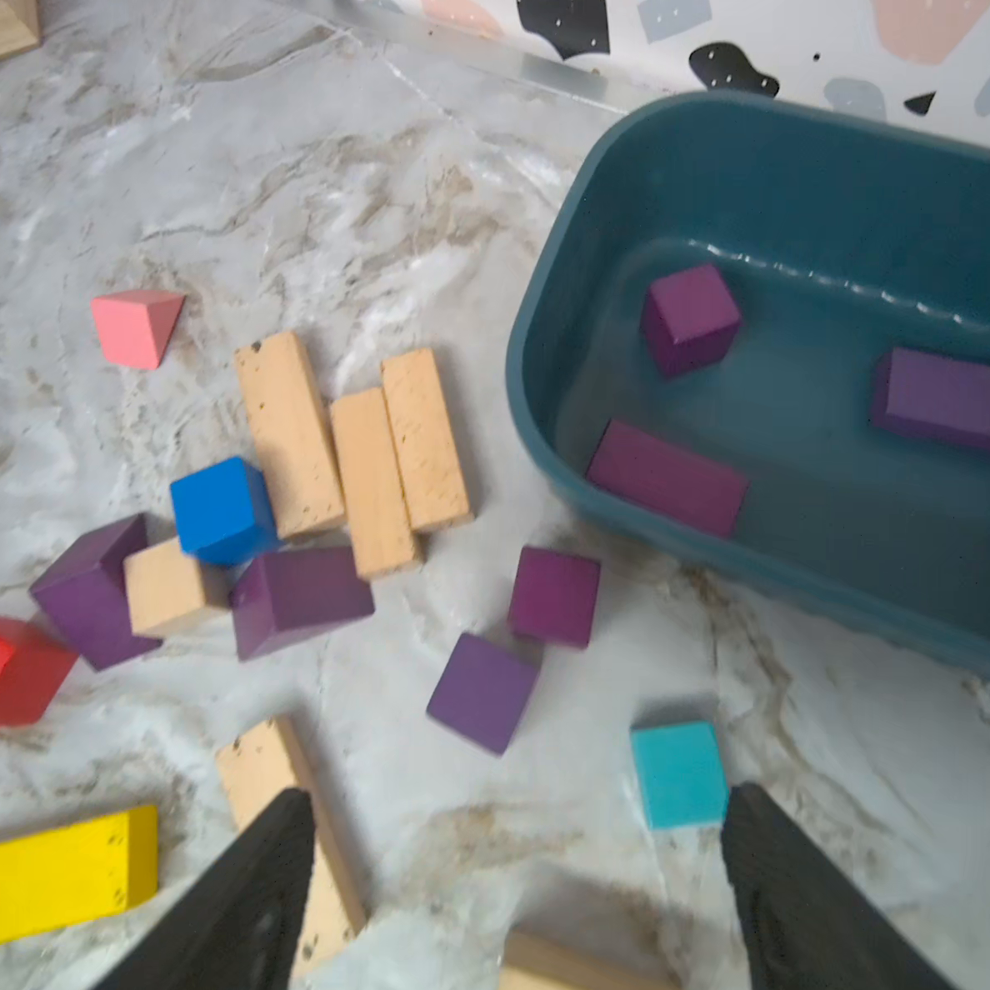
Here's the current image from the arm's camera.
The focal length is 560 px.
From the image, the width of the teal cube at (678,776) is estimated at 0.029 meters.
